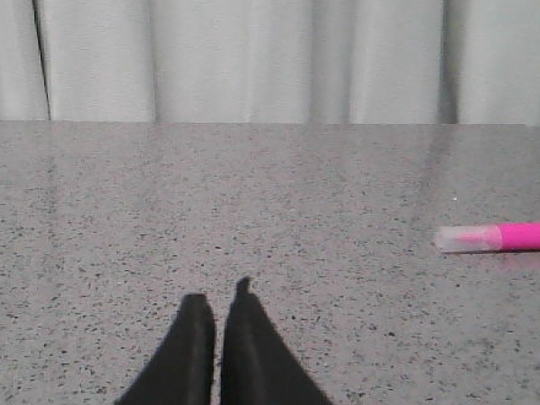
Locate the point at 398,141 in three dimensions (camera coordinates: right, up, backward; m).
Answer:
(0.119, 0.057, -0.575)

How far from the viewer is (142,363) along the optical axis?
0.26 meters

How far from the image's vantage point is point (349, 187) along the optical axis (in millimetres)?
466

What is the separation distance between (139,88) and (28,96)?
10.8cm

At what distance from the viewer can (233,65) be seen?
605 millimetres

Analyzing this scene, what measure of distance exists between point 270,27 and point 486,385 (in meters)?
0.40

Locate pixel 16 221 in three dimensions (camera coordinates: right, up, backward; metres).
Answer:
(-0.164, -0.013, -0.384)

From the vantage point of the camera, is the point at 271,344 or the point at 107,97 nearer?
the point at 271,344

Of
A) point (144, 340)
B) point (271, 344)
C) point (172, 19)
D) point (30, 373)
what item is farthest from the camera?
point (172, 19)

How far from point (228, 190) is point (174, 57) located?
22.5 cm

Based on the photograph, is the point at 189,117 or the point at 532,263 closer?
the point at 532,263

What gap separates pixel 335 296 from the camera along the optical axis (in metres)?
0.32

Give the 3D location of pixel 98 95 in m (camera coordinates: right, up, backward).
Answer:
(-0.169, 0.106, -0.583)

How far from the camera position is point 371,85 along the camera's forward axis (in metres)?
0.62

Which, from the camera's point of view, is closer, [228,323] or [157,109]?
[228,323]

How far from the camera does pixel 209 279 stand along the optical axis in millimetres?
331

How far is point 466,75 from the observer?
638 millimetres

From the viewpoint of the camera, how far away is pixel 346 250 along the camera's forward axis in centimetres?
36.9

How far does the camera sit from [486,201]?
0.46m

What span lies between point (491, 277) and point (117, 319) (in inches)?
8.08

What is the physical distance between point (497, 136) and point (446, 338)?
357 millimetres

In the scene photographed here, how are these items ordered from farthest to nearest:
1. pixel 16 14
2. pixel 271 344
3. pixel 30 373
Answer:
1. pixel 16 14
2. pixel 30 373
3. pixel 271 344

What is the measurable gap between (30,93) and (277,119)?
24.8 centimetres
